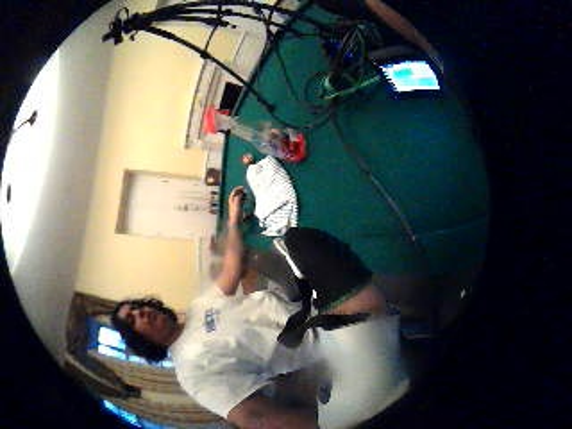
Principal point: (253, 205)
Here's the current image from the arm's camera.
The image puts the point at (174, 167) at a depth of 2.74m.
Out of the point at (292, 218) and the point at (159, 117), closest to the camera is the point at (292, 218).
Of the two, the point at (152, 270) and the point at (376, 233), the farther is the point at (152, 270).
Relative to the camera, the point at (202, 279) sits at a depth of 2.41m.
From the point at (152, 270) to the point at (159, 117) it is 3.12m.
